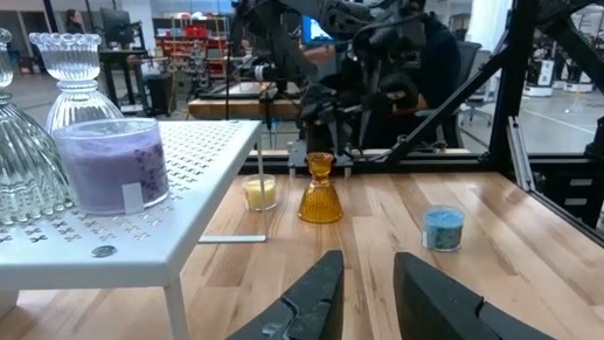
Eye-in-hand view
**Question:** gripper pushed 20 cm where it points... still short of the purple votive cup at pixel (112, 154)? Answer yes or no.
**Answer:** No.

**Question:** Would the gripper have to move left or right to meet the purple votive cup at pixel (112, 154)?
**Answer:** Left.

